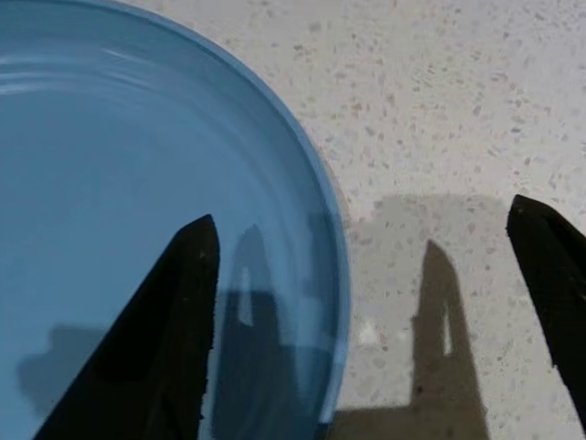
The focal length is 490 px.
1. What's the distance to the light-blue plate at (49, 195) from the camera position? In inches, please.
7
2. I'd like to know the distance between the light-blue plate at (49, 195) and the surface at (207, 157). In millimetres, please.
56
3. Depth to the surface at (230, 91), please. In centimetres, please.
17
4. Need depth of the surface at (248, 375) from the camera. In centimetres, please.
15
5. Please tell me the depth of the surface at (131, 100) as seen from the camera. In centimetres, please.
19
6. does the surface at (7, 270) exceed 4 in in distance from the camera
yes
